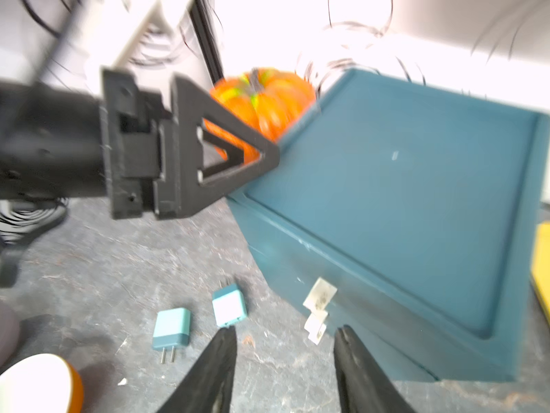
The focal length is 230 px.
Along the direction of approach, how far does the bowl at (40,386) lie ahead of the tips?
10.0 cm
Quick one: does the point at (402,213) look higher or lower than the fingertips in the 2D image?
Higher
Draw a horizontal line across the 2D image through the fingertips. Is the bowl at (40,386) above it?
No
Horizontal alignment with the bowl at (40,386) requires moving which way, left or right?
Left
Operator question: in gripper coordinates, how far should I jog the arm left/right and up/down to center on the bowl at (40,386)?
Left: 30.9 cm, down: 23.2 cm
